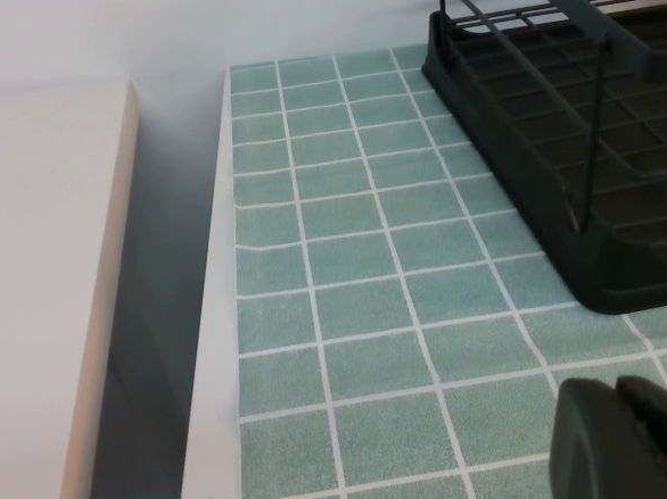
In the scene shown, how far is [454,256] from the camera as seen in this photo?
1.257ft

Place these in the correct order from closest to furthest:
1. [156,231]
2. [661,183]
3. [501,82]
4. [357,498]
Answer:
[357,498] → [661,183] → [501,82] → [156,231]

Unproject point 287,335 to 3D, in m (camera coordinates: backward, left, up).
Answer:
(-0.348, 0.023, -0.044)

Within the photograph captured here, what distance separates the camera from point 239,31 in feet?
1.975

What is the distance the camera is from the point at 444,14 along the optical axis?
0.533 metres

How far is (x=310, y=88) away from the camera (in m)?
0.566

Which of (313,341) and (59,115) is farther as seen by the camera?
(59,115)

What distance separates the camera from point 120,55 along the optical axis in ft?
1.991

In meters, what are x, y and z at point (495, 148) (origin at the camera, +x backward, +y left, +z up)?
(-0.433, -0.102, 0.064)

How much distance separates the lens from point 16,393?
34.7 centimetres

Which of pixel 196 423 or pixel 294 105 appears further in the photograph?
pixel 294 105

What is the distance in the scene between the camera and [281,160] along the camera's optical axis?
18.97 inches

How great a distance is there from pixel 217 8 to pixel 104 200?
21.2 centimetres

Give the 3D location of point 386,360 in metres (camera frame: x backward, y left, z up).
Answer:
(-0.328, -0.025, -0.053)

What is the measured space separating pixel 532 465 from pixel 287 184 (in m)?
0.248

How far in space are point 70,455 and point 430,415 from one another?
16.2 cm

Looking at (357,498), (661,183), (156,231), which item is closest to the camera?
(357,498)

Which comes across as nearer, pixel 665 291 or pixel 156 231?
pixel 665 291

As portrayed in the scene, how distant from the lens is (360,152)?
1.575 ft

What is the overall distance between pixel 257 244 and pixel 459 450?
0.178 m

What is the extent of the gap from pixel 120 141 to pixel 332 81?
17.7 centimetres

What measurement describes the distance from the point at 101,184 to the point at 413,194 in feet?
0.732

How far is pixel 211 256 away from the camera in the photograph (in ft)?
1.342
